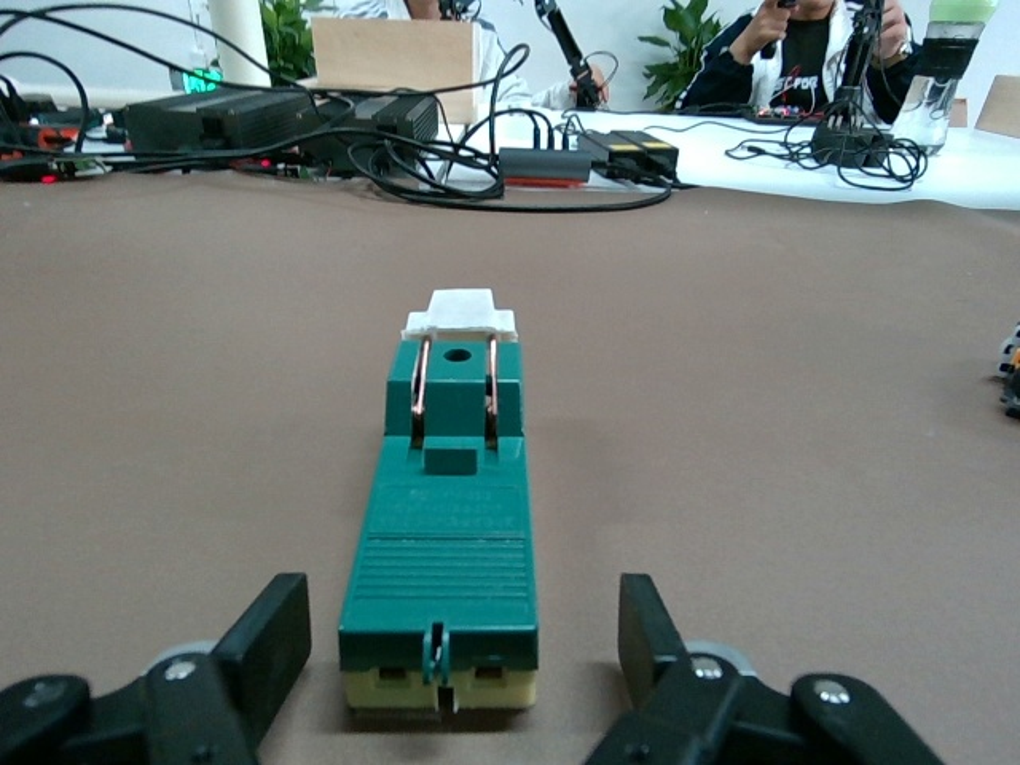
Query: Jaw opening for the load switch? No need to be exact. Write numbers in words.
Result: four centimetres
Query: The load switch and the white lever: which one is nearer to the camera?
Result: the load switch
